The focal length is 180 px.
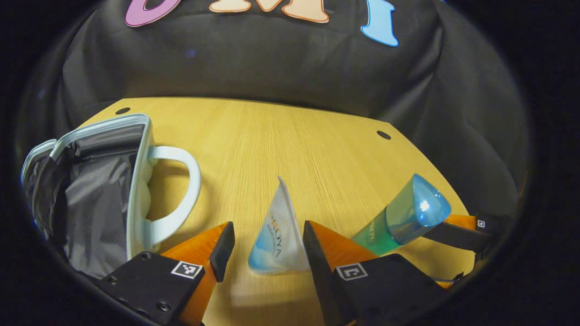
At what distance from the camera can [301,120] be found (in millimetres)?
450

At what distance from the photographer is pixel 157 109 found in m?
0.365

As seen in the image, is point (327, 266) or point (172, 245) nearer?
point (327, 266)

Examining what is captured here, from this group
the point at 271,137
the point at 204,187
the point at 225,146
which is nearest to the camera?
the point at 204,187

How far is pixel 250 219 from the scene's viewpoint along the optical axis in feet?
0.621

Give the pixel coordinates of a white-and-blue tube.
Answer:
[276, 237]

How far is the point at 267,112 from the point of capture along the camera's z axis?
1.494 feet

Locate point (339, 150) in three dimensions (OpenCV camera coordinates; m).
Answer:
(0.108, -0.029, 0.361)

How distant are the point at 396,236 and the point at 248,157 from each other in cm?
25.0

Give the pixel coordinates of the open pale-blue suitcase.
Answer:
(89, 184)

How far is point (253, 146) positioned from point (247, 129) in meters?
0.076

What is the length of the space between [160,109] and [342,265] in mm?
547

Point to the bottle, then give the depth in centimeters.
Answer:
[402,219], 8.9 centimeters

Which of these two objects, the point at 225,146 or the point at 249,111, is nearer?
the point at 225,146

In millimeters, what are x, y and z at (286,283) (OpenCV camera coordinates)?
(0, 137, 133)

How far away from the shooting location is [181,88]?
1.417 ft

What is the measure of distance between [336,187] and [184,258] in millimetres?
233

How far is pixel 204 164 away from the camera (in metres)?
0.246

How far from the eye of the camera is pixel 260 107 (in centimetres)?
48.3

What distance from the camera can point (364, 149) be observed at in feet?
1.285
